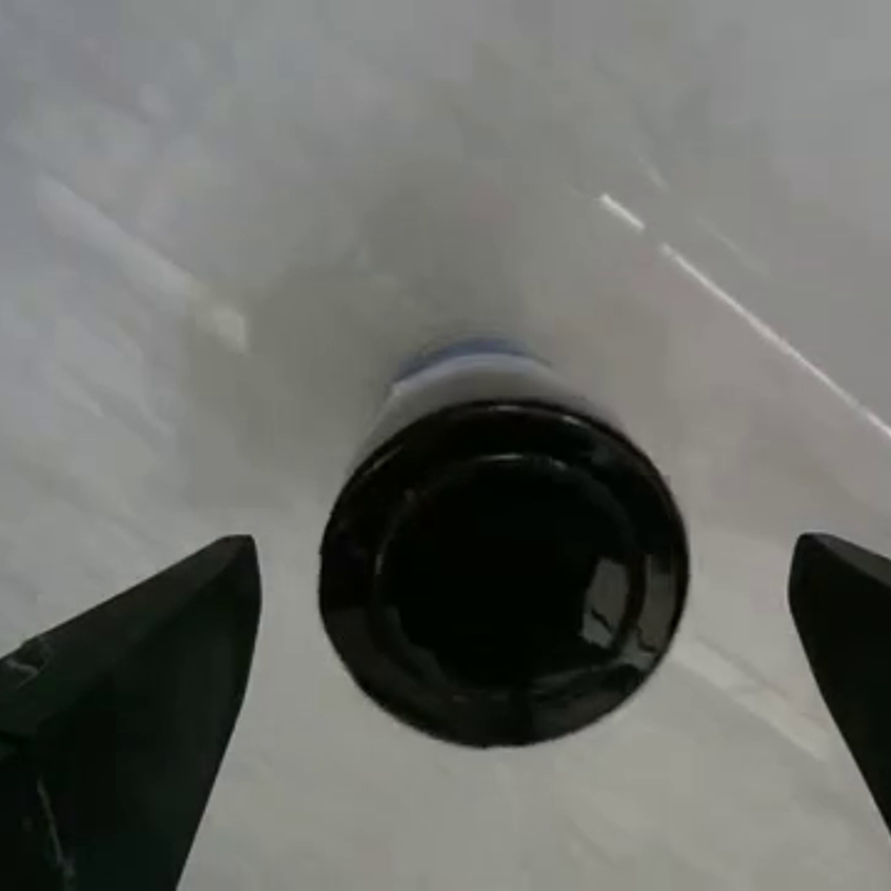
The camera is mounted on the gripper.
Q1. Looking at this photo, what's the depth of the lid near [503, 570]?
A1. 9.4 cm

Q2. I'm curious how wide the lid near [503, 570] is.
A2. 4.4 cm

